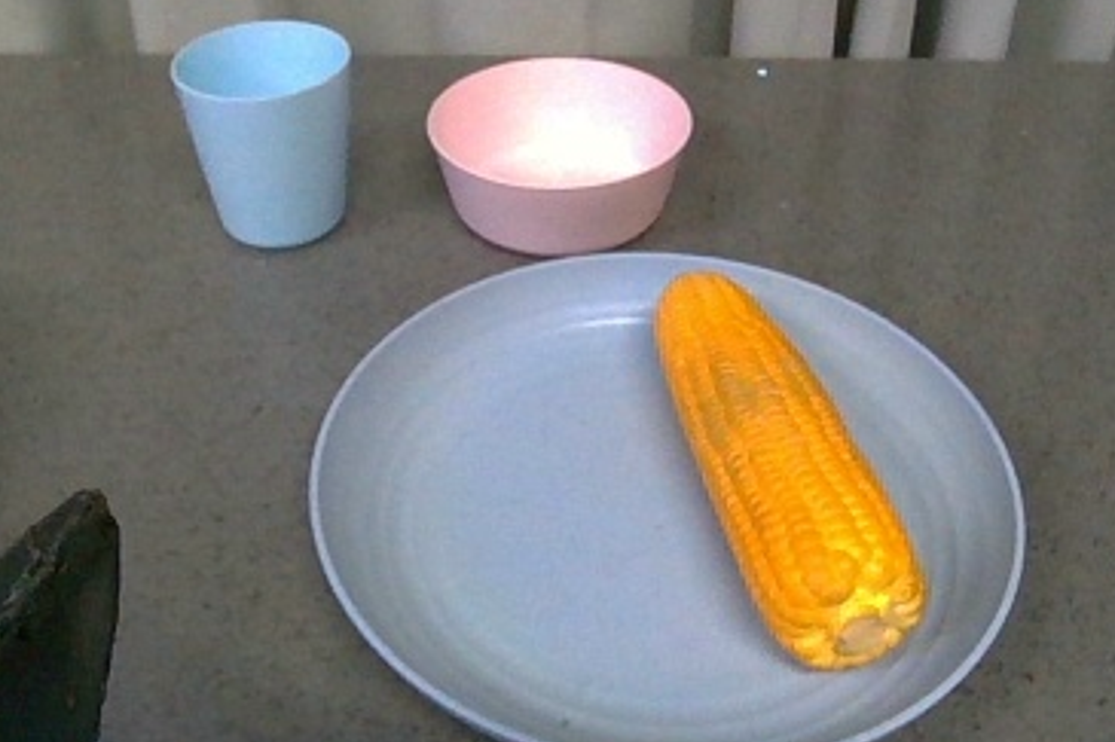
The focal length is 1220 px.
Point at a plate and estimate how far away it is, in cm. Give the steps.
Pixel: (520, 545)
Edges: (313, 517), (1021, 517)
Span in pixels = 1021 - 313 = 708 px
True span ~ 22.0 cm
Distance from the camera = focal length * true span / span in pixels = 1220 * 22.0 / 708 = 37.9 cm
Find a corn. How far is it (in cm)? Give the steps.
Pixel: (817, 538)
Edges: (713, 500), (847, 433)
Span in pixels = sqrt((847 - 713)**2 + (500 - 433)**2) = 150 px
True span ~ 4.5 cm
Distance from the camera = focal length * true span / span in pixels = 1220 * 4.5 / 150 = 36.6 cm
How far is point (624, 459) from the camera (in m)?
0.427
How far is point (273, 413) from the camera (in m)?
0.458
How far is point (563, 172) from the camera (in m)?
0.599
